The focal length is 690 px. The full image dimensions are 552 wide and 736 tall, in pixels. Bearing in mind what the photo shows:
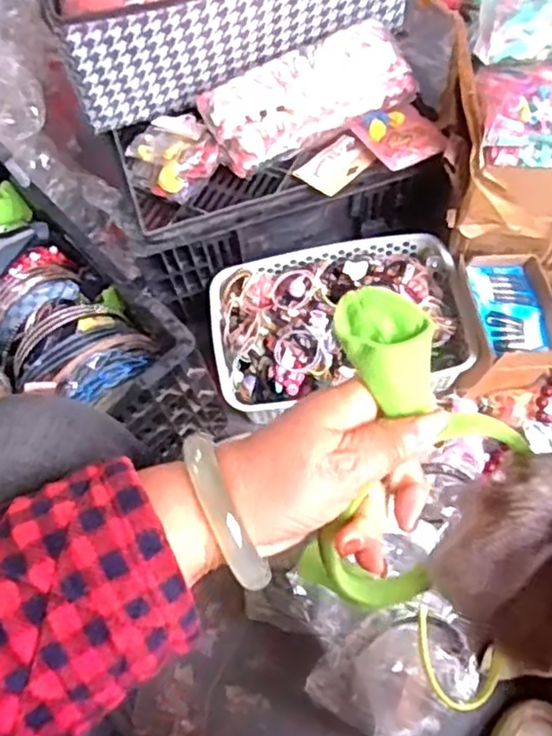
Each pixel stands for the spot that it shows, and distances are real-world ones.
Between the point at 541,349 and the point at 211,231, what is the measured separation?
39.5 centimetres

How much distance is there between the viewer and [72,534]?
0.286m

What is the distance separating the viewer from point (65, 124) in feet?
3.480

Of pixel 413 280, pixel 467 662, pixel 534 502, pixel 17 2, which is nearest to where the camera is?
pixel 534 502

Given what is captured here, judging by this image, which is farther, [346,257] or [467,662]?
[346,257]

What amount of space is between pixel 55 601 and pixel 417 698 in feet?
1.792

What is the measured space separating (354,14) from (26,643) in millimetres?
753

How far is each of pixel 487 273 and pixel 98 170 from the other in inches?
25.85

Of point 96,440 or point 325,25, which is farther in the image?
point 325,25

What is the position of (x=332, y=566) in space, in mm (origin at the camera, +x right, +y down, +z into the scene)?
(29, 99, 351)

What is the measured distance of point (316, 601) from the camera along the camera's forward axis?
66.5 cm

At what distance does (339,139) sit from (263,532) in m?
0.619

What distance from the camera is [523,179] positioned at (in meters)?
0.690

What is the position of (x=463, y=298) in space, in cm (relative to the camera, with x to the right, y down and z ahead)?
(22.0, -8.2, 79.8)

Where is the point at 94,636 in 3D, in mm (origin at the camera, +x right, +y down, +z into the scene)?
(-72, 107, 279)

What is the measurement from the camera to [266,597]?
2.368 feet

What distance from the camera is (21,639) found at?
274mm

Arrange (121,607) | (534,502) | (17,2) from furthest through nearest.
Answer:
(17,2) > (534,502) > (121,607)

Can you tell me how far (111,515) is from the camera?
28.9cm

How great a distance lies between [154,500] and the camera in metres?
0.297

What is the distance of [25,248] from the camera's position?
0.765 meters

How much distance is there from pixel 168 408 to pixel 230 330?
0.153 meters

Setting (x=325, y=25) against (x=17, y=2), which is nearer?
(x=325, y=25)
